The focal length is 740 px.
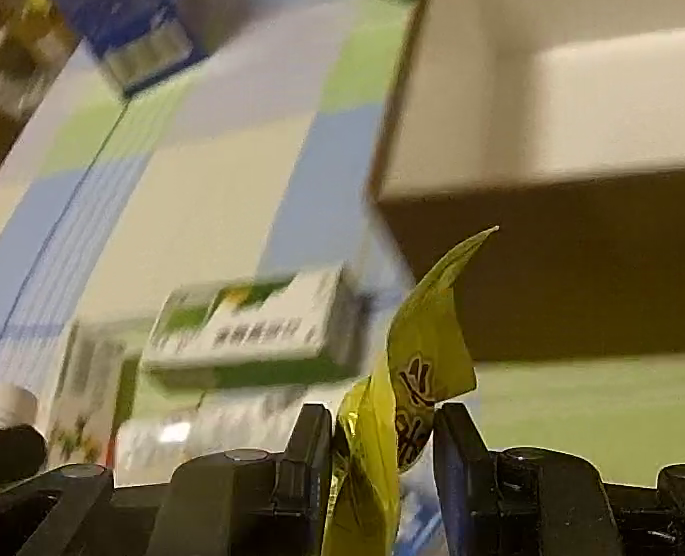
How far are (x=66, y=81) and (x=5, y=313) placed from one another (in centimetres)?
32.3

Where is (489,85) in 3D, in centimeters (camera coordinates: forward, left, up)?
(45.5, -9.2, 12.1)

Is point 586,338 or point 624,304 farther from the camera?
point 586,338

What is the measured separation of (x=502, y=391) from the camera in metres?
0.332

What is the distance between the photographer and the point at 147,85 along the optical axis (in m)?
0.650

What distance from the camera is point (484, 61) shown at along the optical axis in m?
0.446

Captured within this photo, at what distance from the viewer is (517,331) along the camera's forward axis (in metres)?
0.316

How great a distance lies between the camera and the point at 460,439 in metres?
0.111

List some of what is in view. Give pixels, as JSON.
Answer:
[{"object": "yellow packet", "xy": [397, 429]}]

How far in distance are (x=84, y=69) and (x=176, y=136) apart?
0.241 metres

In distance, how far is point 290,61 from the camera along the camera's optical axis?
1.934 ft

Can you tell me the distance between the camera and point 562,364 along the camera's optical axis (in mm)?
328

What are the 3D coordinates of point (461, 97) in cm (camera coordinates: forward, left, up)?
(39.4, -6.4, 9.7)

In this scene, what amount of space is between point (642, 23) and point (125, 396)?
394 millimetres

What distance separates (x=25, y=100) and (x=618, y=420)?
1.178 m

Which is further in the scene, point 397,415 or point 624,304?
point 624,304

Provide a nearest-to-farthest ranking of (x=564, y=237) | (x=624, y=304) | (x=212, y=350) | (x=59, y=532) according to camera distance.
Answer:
(x=59, y=532)
(x=564, y=237)
(x=624, y=304)
(x=212, y=350)

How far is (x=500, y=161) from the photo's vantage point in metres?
0.422
